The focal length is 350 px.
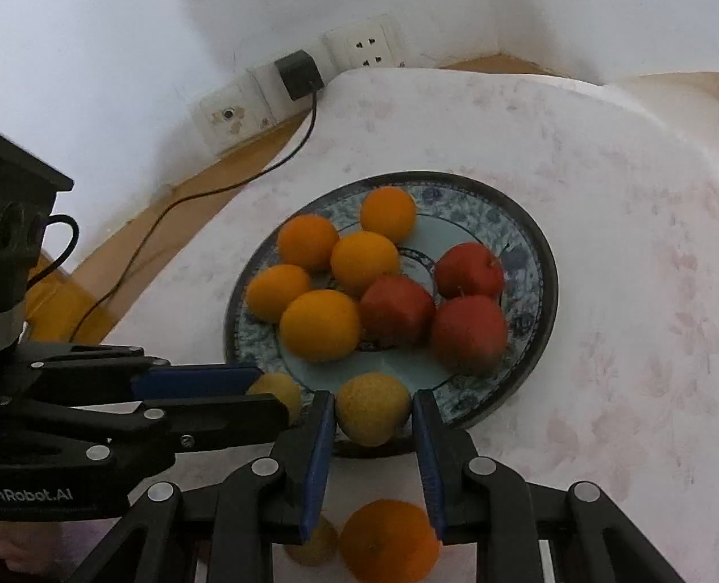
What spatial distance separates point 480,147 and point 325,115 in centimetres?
17.2

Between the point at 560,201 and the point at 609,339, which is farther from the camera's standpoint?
the point at 560,201

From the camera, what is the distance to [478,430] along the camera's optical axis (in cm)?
13.0

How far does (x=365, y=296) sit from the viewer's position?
155 mm

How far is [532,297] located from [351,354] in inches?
3.55

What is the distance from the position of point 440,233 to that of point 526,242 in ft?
0.170

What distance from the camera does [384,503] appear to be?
0.346 ft

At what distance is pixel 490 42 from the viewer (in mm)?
379

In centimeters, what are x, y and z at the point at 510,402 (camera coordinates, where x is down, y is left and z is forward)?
(4.7, -6.3, 13.2)

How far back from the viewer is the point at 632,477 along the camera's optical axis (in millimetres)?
92

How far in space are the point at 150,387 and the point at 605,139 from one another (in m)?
0.343

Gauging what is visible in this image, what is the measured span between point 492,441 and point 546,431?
0.023m

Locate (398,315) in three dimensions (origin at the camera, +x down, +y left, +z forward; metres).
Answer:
(0.010, -0.016, 0.144)

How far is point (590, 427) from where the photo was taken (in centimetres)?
11.2

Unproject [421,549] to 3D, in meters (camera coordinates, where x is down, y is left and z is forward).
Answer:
(0.084, -0.019, 0.090)

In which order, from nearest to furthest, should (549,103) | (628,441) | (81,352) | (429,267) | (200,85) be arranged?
(628,441) < (81,352) < (429,267) < (549,103) < (200,85)

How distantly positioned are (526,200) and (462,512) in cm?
19.2

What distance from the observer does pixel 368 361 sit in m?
0.163

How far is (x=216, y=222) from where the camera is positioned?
308 mm

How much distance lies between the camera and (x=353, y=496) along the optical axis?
12.9cm

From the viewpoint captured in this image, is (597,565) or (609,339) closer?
(597,565)

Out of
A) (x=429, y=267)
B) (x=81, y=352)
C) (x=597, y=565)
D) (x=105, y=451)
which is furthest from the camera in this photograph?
(x=429, y=267)

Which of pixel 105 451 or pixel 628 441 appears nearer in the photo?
pixel 105 451
